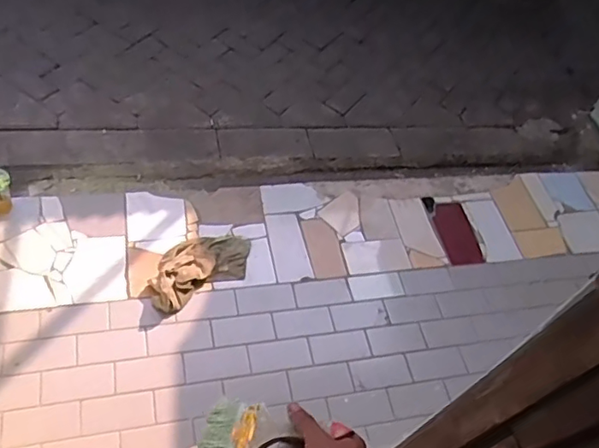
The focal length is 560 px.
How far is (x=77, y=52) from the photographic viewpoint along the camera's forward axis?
94.34 inches

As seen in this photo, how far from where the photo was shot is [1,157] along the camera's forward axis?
2.084m

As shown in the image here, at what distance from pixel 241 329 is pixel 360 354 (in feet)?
1.297

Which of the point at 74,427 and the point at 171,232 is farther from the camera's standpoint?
the point at 171,232

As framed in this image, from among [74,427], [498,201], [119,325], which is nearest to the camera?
[74,427]

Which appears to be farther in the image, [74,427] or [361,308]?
[361,308]

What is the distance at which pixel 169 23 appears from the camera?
8.425 ft

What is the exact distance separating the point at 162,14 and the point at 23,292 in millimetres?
1480

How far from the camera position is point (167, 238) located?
190.9cm

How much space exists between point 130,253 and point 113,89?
815mm

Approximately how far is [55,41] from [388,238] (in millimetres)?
1653

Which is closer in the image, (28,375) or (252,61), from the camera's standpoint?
(28,375)

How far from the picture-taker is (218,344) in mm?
1741

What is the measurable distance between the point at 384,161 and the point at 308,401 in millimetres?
1163

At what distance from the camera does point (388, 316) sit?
1.905 m

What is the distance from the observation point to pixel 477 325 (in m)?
1.932

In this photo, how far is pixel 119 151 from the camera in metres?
2.117

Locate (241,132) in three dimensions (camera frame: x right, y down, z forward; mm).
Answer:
(-241, -380, 2325)

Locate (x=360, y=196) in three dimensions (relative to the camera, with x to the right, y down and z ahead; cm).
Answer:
(24.1, -11.0, 219.8)

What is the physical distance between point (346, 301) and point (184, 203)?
676mm

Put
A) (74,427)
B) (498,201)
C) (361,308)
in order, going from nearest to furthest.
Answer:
(74,427) → (361,308) → (498,201)

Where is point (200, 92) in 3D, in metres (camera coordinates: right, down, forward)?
(-0.424, -0.564, 2.397)

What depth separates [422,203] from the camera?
7.312 feet
